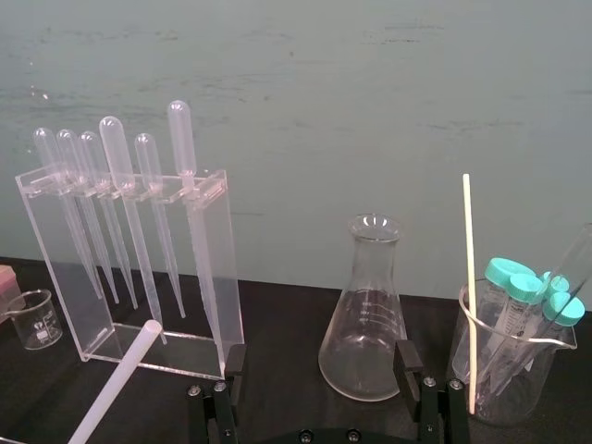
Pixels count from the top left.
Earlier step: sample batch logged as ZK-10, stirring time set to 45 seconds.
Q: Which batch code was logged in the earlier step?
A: ZK-10.
Q: whats closer to the camera the flask at pixel (363, 314) or point (460, 413)
Format: JSON
A: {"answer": "point (460, 413)"}
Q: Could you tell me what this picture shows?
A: It shows laboratory items on a black surface, including a clear rack of plastic pipettes, a conical glass flask, and a beaker holding capped tubes and a thin stick, with dark gripper parts at the bottom edge.
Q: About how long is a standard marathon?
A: A standard marathon is about 42.2 kilometres long.
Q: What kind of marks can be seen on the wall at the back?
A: The wall has faint, dark horizontal streaks and scuffs.
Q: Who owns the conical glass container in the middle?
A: The photo can't tell me that.
